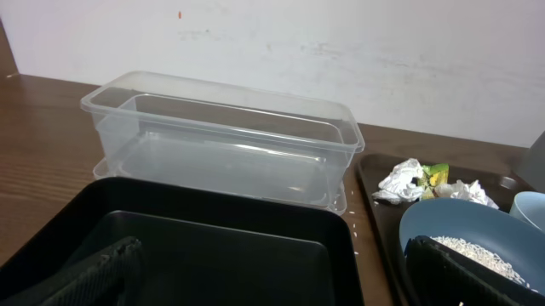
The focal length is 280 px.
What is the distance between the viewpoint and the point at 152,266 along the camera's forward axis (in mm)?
257

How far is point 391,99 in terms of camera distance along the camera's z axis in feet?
1.99

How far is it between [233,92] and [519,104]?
0.63 m

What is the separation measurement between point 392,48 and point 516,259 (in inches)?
16.21

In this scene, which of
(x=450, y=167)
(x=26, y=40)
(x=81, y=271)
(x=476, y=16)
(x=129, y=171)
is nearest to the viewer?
(x=81, y=271)

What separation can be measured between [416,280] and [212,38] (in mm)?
560

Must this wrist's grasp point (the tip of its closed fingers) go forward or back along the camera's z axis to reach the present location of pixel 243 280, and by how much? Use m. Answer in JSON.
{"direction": "forward", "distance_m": 0.164}

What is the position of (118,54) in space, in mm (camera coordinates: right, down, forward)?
(-324, -206, 569)

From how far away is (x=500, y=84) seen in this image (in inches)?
22.95

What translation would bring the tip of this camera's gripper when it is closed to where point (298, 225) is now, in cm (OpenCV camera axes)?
(2.7, 4.5, 20.7)

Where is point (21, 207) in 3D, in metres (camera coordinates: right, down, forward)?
(-0.274, 0.058, 0.297)

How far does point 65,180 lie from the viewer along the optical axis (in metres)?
0.34

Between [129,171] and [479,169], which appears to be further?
[479,169]

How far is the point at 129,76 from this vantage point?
380 mm

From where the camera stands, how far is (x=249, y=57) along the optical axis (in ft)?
1.86

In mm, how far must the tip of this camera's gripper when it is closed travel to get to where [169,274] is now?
201

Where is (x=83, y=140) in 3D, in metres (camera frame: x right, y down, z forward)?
(-0.293, -0.020, 0.420)

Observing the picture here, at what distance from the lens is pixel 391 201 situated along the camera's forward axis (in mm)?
378

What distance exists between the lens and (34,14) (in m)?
0.53

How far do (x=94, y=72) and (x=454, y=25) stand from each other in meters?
0.74

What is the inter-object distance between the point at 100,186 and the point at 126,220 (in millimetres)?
45

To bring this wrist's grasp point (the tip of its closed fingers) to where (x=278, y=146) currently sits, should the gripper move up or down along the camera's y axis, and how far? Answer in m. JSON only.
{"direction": "up", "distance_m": 0.042}

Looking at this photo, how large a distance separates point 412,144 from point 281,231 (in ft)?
1.30

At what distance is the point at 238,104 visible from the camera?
427 mm

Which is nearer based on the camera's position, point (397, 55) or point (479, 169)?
point (479, 169)

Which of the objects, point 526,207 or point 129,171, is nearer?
point 129,171

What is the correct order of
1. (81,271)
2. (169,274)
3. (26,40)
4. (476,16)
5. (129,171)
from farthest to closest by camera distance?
(26,40) > (476,16) > (129,171) > (169,274) > (81,271)
